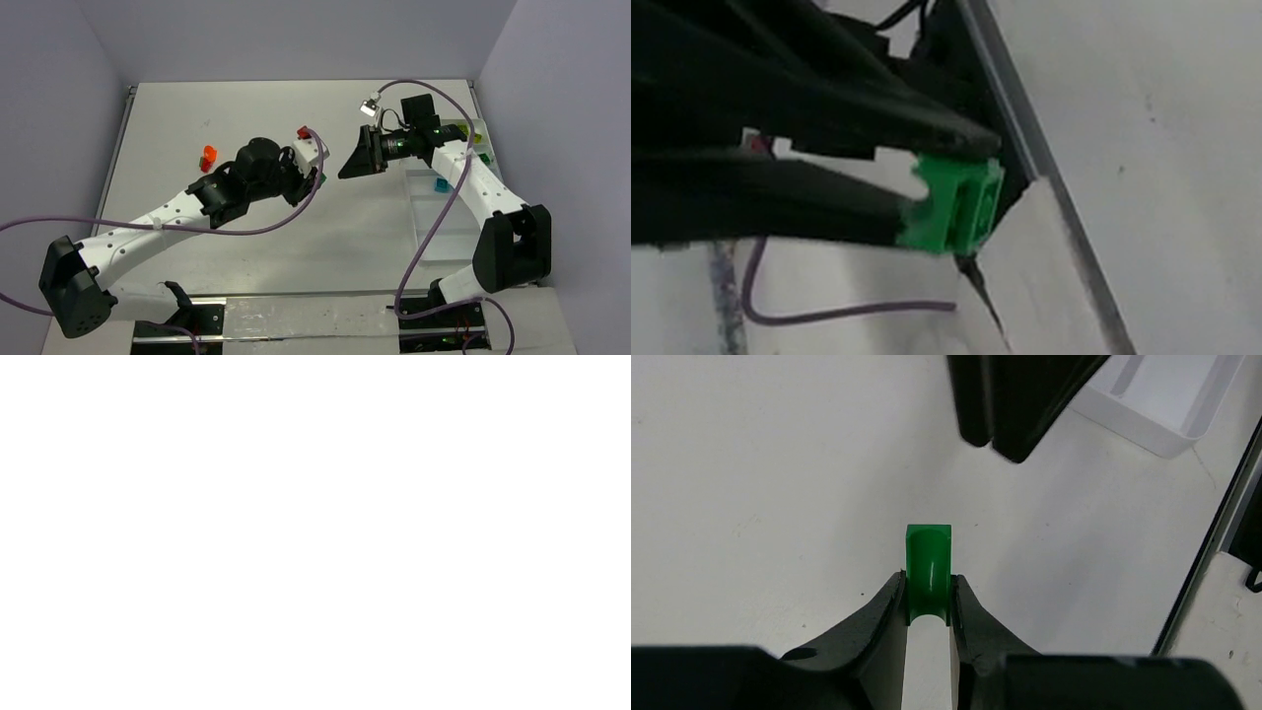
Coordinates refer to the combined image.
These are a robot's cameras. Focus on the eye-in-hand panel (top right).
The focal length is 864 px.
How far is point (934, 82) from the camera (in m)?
0.586
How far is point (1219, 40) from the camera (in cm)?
42.2
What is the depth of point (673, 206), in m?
0.170
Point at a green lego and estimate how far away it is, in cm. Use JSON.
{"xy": [951, 202], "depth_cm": 17.4}
